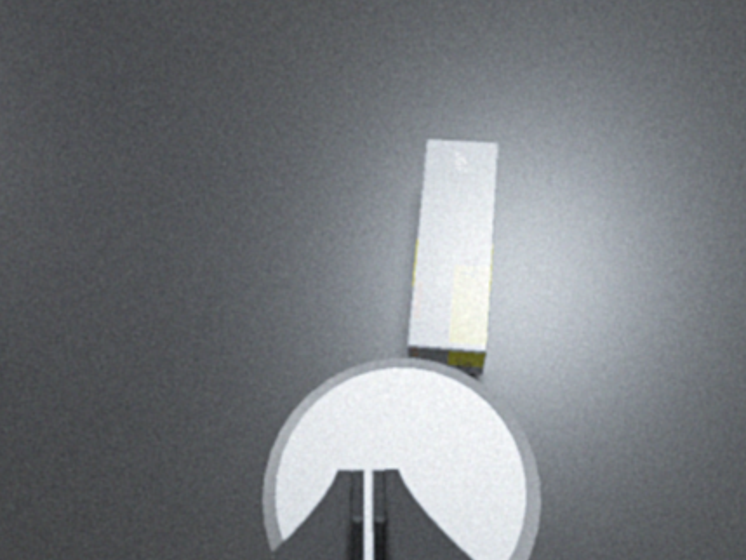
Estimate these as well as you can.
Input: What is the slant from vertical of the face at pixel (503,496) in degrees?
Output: About 90 degrees.
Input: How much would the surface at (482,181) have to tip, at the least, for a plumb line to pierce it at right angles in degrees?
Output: About 0 degrees.
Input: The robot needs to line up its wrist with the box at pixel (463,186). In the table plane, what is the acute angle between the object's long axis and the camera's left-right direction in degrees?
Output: About 84 degrees.
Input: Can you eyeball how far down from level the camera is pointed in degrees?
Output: About 66 degrees.
